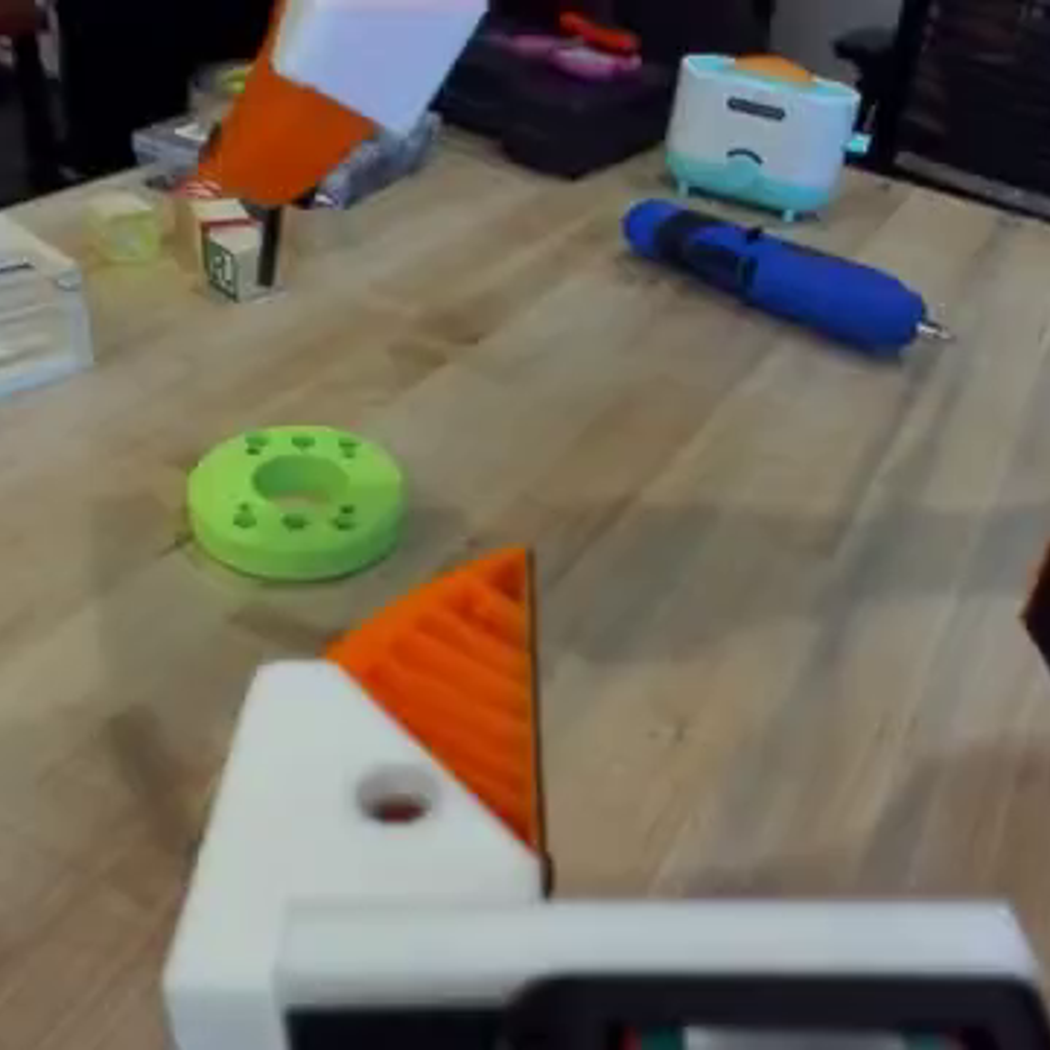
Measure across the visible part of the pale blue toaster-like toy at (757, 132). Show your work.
True span ≈ 12.8 cm
Opposite edges: (673, 111), (843, 154)
Span in the image = √((843 − 673)² + (154 − 111)²) = 175 px
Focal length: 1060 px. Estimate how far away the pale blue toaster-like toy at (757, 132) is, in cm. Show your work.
Distance from the camera = focal length × true span / span in the image = 1060 × 12.8 / 175 = 77.5 cm
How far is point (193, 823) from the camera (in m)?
0.325
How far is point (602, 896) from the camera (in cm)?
32.2
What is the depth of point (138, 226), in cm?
61.0
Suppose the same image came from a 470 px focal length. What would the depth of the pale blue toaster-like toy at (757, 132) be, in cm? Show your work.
Distance from the camera = focal length × true span / span in the image = 470 × 12.8 / 175 = 34.4 cm
